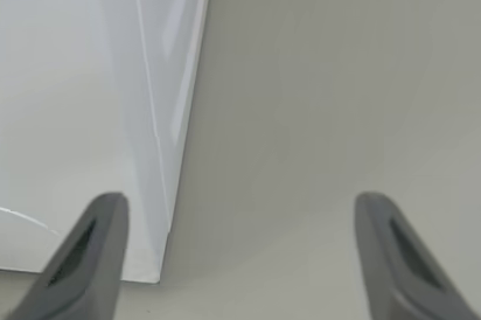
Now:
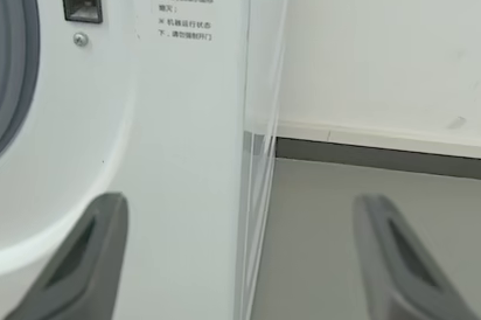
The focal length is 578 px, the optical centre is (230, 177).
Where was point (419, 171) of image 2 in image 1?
out of view
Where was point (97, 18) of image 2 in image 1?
out of view
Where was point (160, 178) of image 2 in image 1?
out of view
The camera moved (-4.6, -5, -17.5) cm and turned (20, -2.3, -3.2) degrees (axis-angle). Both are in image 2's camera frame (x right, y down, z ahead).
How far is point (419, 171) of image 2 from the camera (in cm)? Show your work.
In image 1: out of view, so can't triangulate
Depth by eye ≈ 102.5 cm
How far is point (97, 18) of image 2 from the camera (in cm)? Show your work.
In image 1: out of view, so can't triangulate
Depth by eye ≈ 34.1 cm
